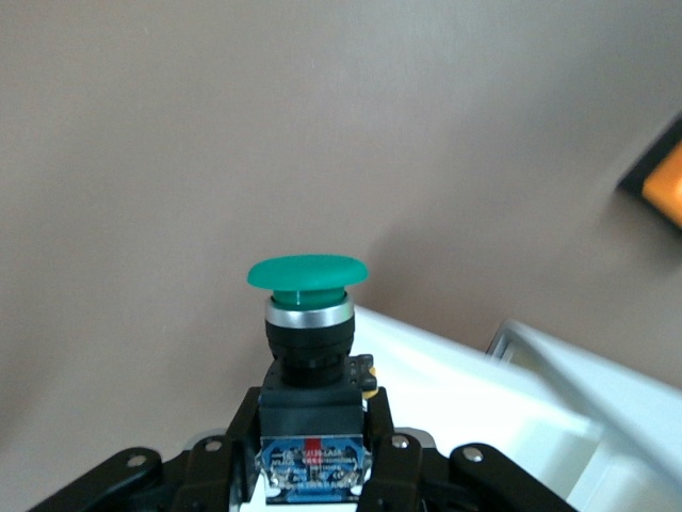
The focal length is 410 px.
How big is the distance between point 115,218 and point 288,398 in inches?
11.53

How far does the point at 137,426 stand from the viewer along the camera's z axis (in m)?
0.39

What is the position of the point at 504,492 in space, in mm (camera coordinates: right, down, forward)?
(37, 53, 93)

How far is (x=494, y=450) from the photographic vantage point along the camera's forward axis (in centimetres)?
10.9

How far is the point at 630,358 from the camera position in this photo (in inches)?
14.00

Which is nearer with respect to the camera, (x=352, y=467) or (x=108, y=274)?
(x=352, y=467)

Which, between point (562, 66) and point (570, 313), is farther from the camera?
point (570, 313)

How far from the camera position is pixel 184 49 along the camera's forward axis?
31.7 cm

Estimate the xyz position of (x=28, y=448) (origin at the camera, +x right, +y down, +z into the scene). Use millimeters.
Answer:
(-305, 185, 396)

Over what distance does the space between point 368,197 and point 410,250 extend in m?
0.06

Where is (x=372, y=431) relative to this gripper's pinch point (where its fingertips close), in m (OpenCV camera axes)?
(0.020, -0.007, -0.038)

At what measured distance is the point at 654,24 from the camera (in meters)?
0.30

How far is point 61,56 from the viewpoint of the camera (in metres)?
0.32

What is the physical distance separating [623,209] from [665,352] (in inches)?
5.31

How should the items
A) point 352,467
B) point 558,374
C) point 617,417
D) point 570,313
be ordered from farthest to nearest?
1. point 570,313
2. point 558,374
3. point 617,417
4. point 352,467

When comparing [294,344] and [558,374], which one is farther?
[558,374]

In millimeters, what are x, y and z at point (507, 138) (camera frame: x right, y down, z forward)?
(129, -94, 323)

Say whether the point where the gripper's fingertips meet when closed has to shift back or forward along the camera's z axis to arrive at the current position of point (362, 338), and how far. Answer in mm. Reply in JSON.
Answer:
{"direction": "forward", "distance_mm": 92}

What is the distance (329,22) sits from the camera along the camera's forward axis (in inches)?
12.19

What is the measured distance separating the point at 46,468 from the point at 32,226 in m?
0.24

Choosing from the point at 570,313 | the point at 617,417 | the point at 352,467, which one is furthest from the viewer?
the point at 570,313

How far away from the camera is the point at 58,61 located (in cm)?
32.2

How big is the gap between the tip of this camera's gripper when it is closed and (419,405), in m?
0.11

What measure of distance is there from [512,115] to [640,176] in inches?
4.40

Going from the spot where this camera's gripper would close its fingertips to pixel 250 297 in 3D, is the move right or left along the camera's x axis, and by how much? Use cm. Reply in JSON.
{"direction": "left", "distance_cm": 7.0}

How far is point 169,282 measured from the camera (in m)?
0.36

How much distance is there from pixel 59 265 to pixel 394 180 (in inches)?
11.66
